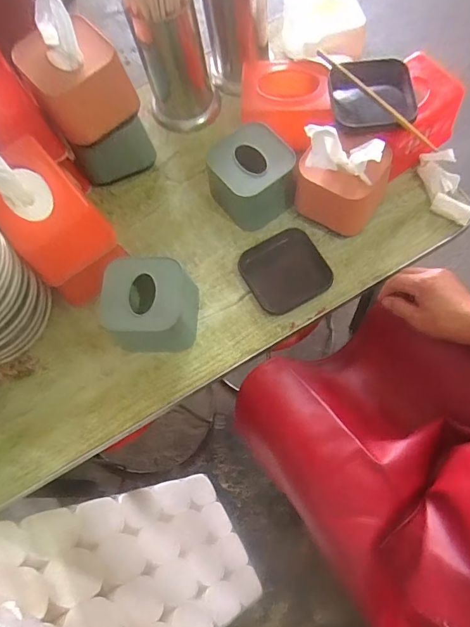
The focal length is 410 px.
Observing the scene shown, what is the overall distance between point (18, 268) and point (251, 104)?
1.343ft

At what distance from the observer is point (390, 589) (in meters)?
0.369

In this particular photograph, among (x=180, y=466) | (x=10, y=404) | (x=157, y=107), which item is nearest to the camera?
(x=10, y=404)

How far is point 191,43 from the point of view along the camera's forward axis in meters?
0.710

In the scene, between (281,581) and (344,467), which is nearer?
(344,467)

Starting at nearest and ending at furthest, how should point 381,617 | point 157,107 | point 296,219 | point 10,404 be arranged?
point 381,617 → point 10,404 → point 296,219 → point 157,107

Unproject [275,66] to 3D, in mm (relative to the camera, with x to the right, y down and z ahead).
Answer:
(69, -371, 713)

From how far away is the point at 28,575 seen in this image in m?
0.528

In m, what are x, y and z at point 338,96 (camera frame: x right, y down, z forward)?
(0.160, -0.313, 0.664)

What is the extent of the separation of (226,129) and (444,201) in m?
0.387

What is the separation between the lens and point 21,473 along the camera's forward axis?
0.558m

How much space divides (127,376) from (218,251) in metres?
0.237

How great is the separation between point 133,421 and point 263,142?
1.471 ft

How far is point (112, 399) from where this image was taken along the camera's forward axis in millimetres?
586

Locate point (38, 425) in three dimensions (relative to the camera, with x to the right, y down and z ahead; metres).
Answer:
(-0.271, 0.162, 0.583)

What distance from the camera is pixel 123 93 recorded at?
639 mm

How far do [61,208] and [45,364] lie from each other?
8.84 inches

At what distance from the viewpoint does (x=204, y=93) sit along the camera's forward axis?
0.777m

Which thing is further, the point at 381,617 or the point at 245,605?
the point at 245,605

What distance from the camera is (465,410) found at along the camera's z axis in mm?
481

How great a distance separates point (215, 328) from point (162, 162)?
0.310 meters

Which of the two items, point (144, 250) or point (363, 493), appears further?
point (144, 250)

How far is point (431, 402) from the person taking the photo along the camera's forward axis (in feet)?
1.670
